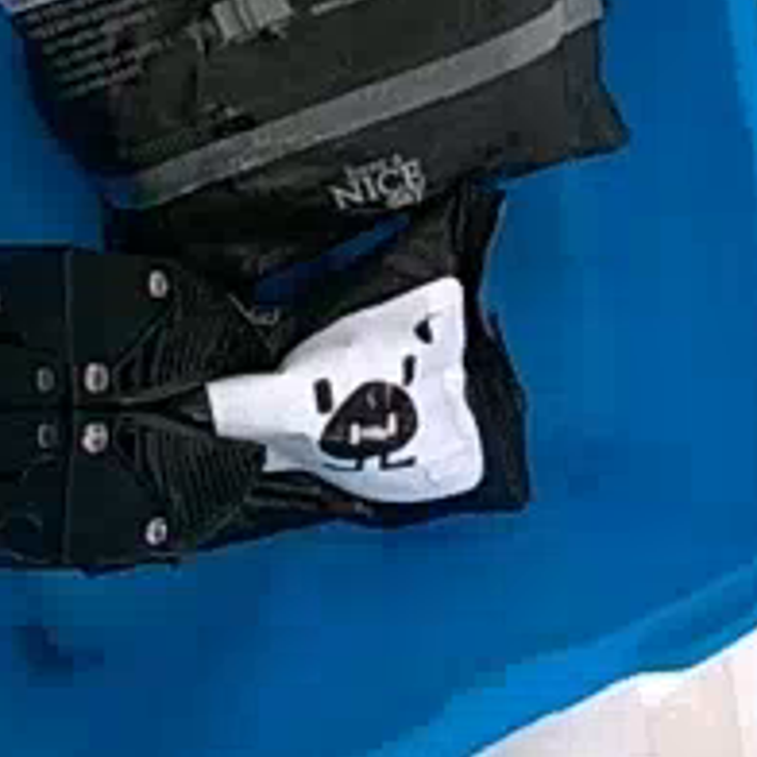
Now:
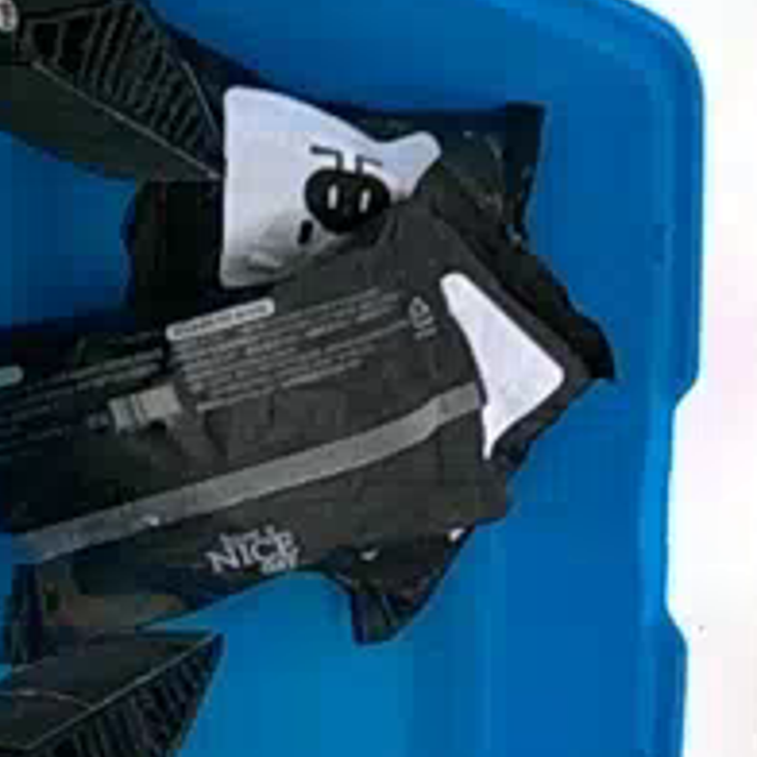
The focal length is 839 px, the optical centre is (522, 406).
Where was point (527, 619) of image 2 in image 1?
[633, 221]
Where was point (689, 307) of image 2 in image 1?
out of view
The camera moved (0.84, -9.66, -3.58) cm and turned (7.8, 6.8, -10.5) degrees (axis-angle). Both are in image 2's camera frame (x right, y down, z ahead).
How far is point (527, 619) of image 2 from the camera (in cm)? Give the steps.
Same point in image 1: (633, 221)
Lens distortion: small
Without the rotation = (633, 221) rotated by (-7.8, -6.8, 10.5) degrees = (553, 352)
Shift in y = 352 - 619 = -267 px
Pixels from centre = 352 - 406 = -54 px
Depth = (focal length * move down - pixels from centre * move ahead) / shift = (839 * (-9.66) - (-54) * (-3.58)) / (-267) = (-8104.74 - 193.32) / (-267) = -8298.06 / (-267) = 31.1 cm
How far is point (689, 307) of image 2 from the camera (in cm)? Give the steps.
Same point in image 1: out of view, so can't triangulate
Depth ≈ 27.9 cm
